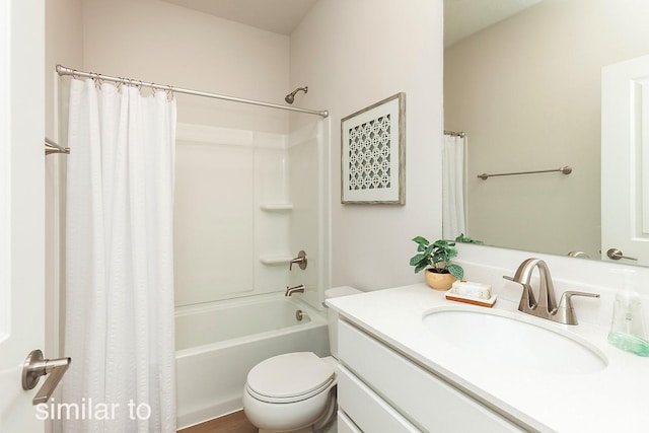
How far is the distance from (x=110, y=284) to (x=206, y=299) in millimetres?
962

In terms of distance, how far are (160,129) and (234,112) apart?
94 cm

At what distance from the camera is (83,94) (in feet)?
4.64

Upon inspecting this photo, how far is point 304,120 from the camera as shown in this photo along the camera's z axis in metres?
2.30

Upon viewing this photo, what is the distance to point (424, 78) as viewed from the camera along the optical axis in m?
1.29

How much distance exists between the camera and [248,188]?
2459 mm

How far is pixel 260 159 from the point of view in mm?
2496

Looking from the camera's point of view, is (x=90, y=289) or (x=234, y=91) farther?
(x=234, y=91)

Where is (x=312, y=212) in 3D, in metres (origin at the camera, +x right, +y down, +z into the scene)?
(-0.09, -0.03, 2.18)

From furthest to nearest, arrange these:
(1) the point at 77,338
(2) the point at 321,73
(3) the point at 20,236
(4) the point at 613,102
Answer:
(2) the point at 321,73 → (1) the point at 77,338 → (4) the point at 613,102 → (3) the point at 20,236

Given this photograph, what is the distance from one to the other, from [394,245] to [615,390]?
0.98m

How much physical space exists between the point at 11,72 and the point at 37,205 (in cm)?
23

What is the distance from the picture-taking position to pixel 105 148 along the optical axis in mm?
1424

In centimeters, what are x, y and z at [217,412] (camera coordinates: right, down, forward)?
(-61, 111, 167)

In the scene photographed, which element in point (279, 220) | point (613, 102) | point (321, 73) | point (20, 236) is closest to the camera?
point (20, 236)

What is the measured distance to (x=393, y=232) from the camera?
1.47 meters

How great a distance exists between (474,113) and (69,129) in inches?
70.3

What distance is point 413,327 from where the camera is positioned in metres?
0.80

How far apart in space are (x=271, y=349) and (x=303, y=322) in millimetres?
449

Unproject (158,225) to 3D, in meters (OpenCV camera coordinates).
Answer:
(-0.85, 0.05, 1.51)

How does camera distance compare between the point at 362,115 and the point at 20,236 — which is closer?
the point at 20,236

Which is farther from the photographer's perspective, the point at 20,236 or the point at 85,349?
the point at 85,349

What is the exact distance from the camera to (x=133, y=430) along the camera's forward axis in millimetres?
1437
